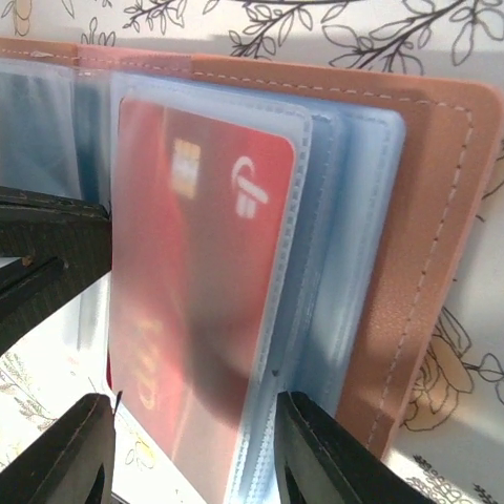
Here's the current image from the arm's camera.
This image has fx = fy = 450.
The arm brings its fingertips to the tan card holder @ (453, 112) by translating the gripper 38mm to the right, 62mm up and 0mm back.
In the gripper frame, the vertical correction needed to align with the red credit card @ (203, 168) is 49mm up.
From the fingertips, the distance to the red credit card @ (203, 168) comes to 51mm.
